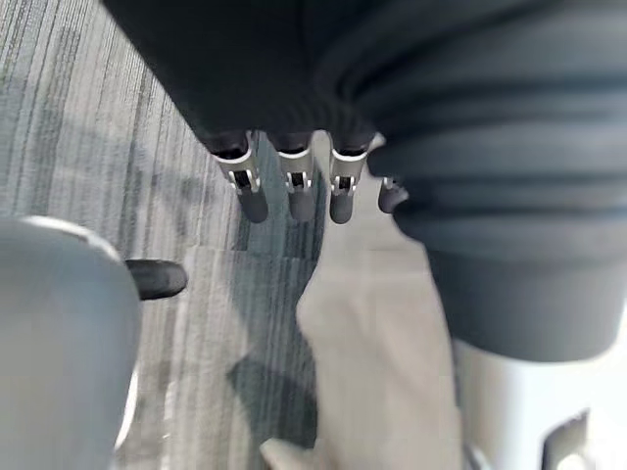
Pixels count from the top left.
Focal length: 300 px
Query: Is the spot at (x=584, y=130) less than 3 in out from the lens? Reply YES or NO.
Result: YES.
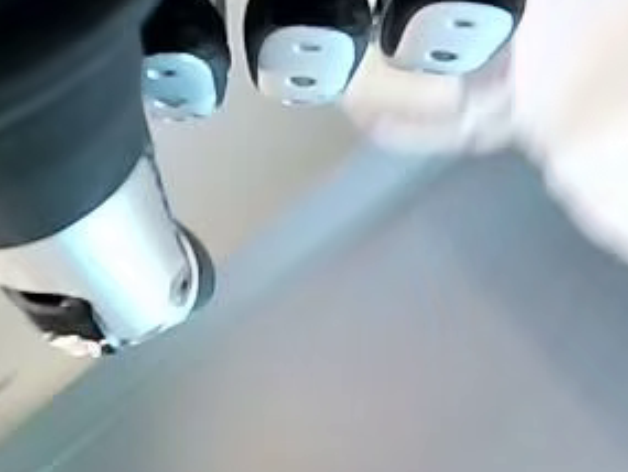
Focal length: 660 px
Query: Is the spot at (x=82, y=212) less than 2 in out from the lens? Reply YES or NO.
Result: NO.
